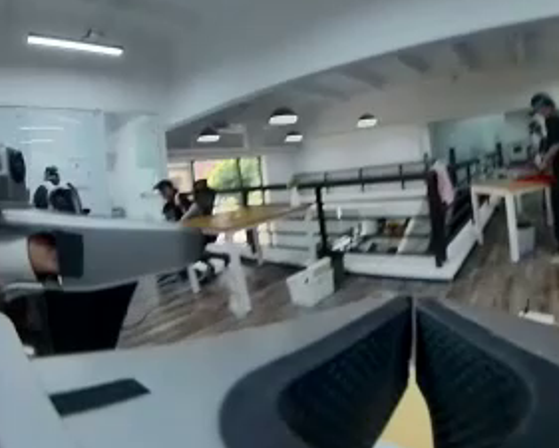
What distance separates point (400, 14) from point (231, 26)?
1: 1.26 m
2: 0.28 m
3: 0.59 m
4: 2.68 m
4
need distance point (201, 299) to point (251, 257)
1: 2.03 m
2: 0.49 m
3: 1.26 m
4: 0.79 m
3
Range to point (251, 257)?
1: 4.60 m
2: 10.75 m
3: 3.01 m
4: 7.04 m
1
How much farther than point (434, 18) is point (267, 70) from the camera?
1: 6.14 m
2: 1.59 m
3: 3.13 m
2
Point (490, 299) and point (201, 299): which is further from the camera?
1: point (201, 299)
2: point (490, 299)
1
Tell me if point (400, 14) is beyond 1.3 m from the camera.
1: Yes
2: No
1
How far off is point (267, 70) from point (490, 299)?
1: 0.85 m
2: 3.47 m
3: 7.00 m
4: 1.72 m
2
